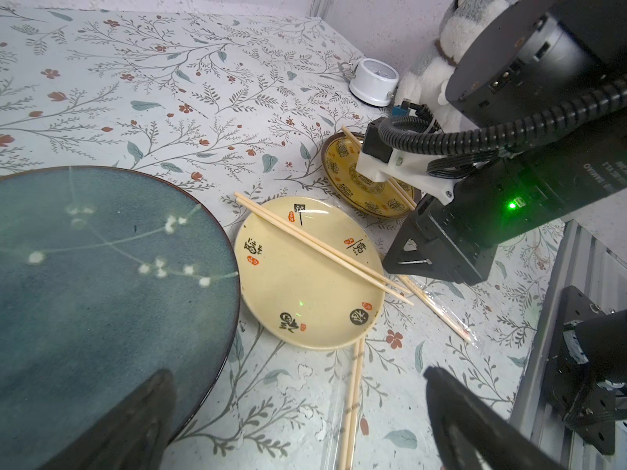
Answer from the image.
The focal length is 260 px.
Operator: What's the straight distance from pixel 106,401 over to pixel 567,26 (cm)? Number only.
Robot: 30.5
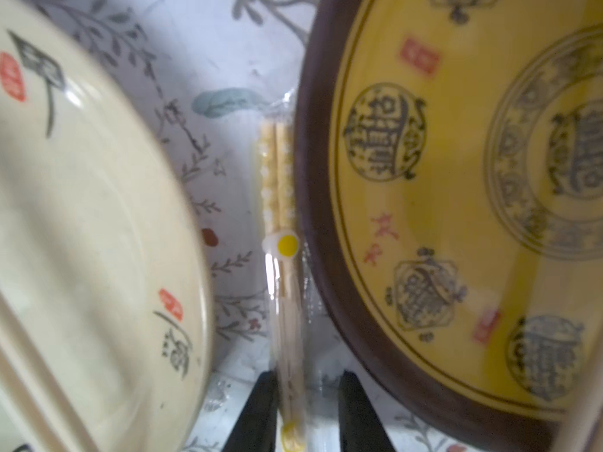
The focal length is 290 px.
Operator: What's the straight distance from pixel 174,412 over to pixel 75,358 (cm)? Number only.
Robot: 4.0
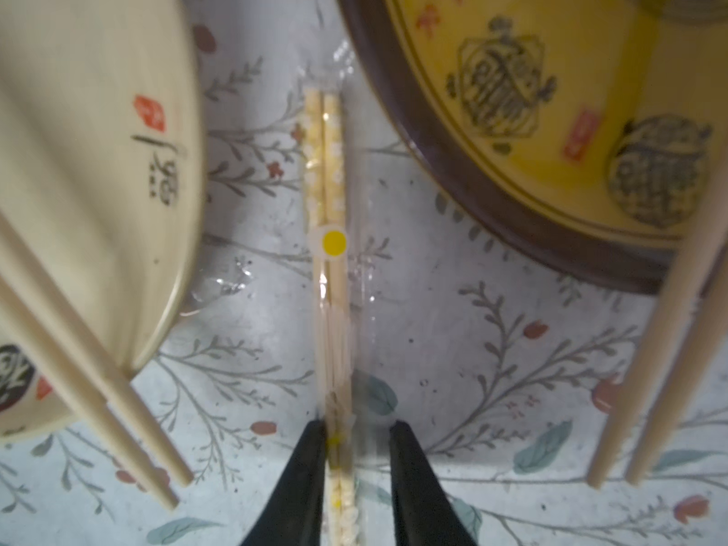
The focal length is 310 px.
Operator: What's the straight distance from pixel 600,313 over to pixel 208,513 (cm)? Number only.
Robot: 14.3
